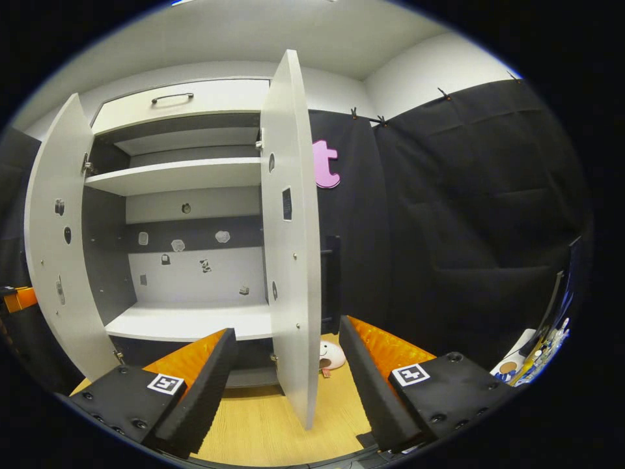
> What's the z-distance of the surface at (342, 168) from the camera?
1073 mm
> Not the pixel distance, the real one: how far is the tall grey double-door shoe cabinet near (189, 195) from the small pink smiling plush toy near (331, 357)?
879 mm
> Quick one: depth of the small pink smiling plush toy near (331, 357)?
664 mm
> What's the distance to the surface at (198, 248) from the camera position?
682 mm
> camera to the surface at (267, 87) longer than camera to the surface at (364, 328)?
Yes
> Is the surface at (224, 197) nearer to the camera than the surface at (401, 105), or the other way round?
The surface at (224, 197)
